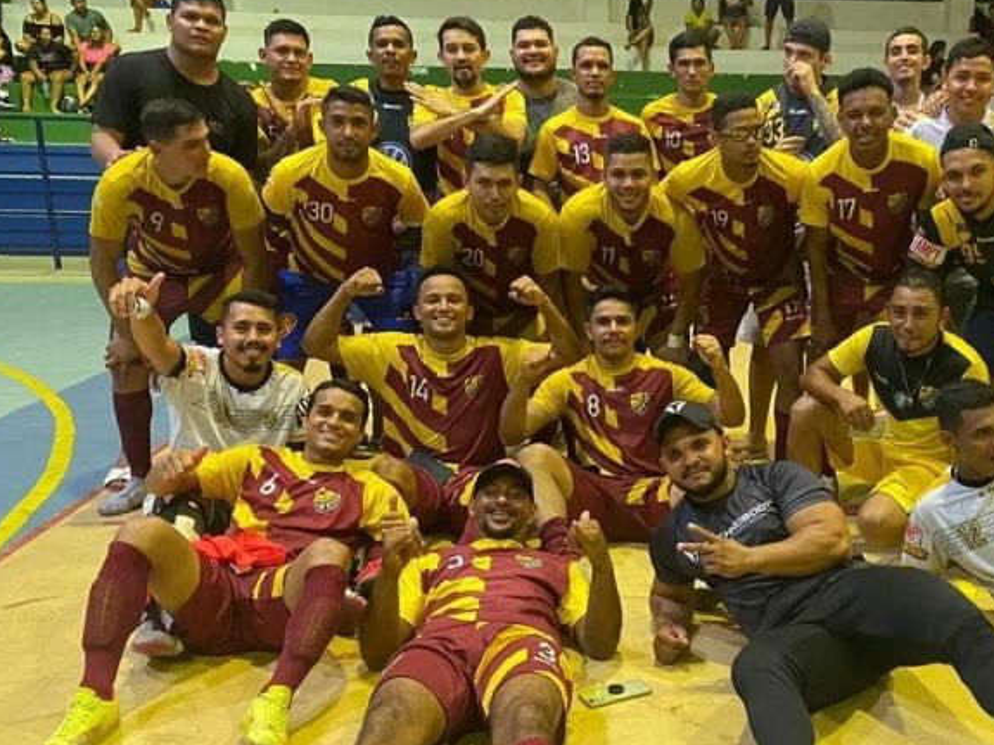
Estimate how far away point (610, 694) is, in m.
3.484
